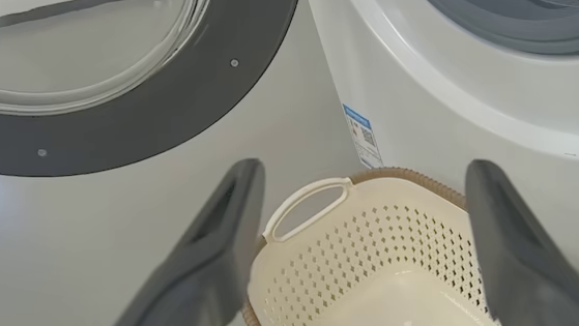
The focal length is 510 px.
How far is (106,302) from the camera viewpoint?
27.48 inches

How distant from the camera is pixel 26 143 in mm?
479

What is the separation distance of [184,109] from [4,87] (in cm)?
15.1

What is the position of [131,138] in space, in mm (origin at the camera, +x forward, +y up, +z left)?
(508, 25, 150)

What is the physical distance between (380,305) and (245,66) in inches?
11.51

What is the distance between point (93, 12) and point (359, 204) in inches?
12.63

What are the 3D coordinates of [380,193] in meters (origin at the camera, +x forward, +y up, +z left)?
(0.549, -0.032, -0.100)

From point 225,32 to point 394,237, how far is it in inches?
11.46

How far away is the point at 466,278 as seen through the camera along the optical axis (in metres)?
0.510

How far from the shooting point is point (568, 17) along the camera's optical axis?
29.5cm

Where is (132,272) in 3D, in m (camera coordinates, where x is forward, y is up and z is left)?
(0.714, -0.141, 0.202)

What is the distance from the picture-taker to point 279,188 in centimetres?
77.0

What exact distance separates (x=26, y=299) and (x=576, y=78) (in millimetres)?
718

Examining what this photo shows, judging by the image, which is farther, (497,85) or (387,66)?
(387,66)

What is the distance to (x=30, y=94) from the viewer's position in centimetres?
45.4

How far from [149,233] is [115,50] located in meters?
0.355

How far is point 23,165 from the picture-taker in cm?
49.0

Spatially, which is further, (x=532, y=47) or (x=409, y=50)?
(x=409, y=50)

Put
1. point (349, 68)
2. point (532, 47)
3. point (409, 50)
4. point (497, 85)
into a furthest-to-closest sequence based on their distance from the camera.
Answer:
point (349, 68), point (409, 50), point (497, 85), point (532, 47)

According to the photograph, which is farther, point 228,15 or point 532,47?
point 228,15

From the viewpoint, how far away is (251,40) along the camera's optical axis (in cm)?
48.8

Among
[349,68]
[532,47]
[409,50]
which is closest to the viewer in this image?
[532,47]

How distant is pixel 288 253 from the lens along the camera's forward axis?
0.539 meters
